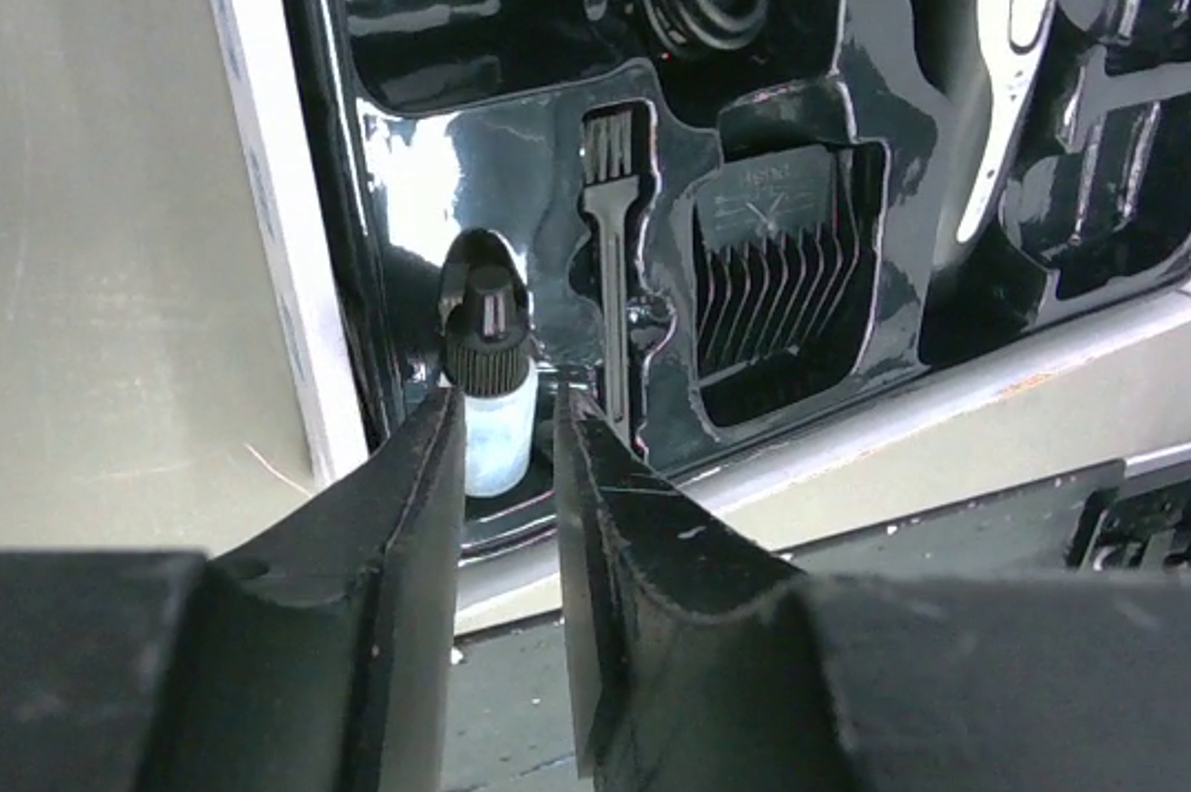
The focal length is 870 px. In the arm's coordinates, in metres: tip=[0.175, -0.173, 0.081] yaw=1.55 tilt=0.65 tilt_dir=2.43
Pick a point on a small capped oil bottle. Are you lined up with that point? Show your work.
Small capped oil bottle: pixel (488, 346)
Where the gripper would land, going straight down: (475, 377)
Error right in the picture: about 0.003 m
Error up in the picture: about 0.005 m
Picture right, in the arm's axes = (cos(yaw), sin(yaw)) = (cos(1.55), sin(1.55)) = (0.021, 1.000)
Picture up, in the arm's axes = (-sin(yaw), cos(yaw)) = (-1.000, 0.021)
Move = error right * picture right + error up * picture up = 0.003 * (0.021, 1.000) + 0.005 * (-1.000, 0.021) = (-0.005, 0.003) m
Goal = tip + move = (0.175, -0.173) + (-0.005, 0.003) = (0.170, -0.170) m
Distance to move = sqrt((-0.005)^2 + 0.003^2) = 0.006 m
Lined up (within 0.02 m)? 0.006 < 0.02, so yes
